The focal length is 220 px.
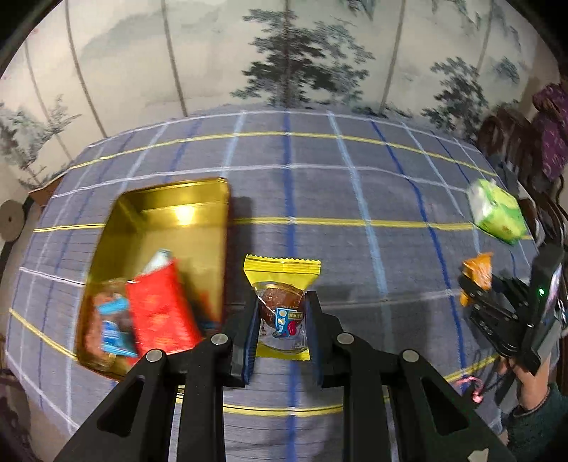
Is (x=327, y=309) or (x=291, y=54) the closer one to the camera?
(x=327, y=309)

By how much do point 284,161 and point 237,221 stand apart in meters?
0.14

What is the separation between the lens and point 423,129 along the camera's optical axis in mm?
457

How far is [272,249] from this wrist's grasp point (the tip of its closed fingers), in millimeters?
126

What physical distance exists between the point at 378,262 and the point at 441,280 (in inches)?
3.84

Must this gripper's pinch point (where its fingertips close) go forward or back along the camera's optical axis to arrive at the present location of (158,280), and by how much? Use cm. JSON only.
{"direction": "forward", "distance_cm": 3.8}

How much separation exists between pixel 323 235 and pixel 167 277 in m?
0.18

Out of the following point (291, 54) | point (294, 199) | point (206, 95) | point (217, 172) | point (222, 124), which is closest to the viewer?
point (294, 199)

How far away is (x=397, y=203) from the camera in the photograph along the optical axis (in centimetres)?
29.7

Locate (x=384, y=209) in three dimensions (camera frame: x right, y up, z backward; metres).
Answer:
(0.147, 0.047, -0.290)

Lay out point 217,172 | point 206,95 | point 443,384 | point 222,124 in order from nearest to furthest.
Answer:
point 443,384 < point 217,172 < point 222,124 < point 206,95

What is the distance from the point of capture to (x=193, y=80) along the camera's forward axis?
711mm

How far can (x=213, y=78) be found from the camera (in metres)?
0.71

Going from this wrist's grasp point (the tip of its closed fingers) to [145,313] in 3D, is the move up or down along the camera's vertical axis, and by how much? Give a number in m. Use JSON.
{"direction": "down", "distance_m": 0.026}

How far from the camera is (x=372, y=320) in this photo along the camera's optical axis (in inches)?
8.23

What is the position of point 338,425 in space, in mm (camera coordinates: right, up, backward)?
(53, -175, -149)

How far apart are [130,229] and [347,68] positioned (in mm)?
971

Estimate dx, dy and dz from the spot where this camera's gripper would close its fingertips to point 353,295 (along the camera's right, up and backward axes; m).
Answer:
(0.077, -0.023, -0.094)

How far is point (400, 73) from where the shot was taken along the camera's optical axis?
67.9 centimetres

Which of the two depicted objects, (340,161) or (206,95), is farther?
(206,95)

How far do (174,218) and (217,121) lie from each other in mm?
283

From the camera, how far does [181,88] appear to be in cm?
73.6

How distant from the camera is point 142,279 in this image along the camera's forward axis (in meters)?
0.17

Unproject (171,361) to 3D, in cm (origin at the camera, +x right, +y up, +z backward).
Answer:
(-4.1, -4.4, -6.4)

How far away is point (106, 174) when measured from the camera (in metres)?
0.35

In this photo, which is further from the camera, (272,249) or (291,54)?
(291,54)

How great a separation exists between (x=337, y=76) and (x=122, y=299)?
3.354 feet
